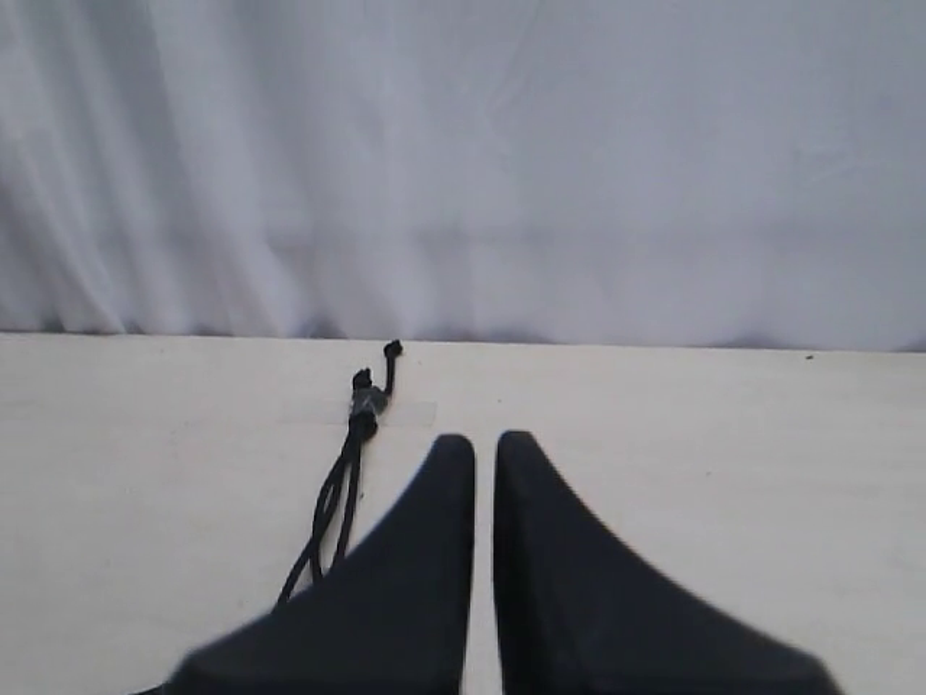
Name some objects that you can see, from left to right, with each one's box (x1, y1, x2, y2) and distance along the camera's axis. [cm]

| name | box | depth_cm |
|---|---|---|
| white curtain | [0, 0, 926, 350] | 58.1 |
| black cable | [276, 340, 402, 608] | 61.6 |

